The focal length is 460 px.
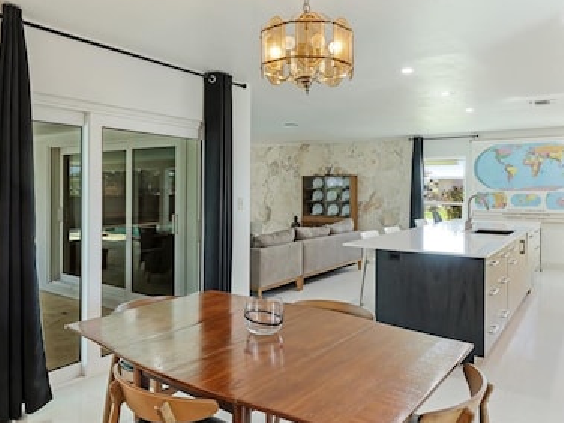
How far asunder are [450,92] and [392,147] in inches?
180

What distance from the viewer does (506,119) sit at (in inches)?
270

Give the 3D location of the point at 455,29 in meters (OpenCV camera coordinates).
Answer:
(1.17, -1.23, 3.04)

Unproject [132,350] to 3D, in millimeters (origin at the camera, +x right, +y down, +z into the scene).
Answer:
(-598, 554, 1871)

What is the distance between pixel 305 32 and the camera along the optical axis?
6.32 feet

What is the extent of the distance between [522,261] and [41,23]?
5.23 m

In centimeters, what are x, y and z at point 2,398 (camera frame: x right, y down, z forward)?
(-162, 108, 273)

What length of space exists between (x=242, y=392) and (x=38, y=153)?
262 centimetres

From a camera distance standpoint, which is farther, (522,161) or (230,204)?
(522,161)

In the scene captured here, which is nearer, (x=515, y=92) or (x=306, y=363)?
(x=306, y=363)

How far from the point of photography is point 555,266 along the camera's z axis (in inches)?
312

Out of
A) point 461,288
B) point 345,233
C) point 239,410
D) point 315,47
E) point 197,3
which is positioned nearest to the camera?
point 239,410

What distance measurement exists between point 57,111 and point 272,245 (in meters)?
3.13

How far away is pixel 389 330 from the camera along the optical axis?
2.12m

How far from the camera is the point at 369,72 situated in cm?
413

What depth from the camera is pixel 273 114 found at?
6517 mm

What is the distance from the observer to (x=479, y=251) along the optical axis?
3.66 meters

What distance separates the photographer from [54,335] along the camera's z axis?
12.2ft

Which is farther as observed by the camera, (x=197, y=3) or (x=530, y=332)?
(x=530, y=332)

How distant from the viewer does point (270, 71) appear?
6.72 feet

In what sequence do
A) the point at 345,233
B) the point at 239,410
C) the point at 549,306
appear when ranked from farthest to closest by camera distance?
the point at 345,233 > the point at 549,306 > the point at 239,410

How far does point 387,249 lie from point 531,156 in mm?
5585

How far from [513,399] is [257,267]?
3078 millimetres
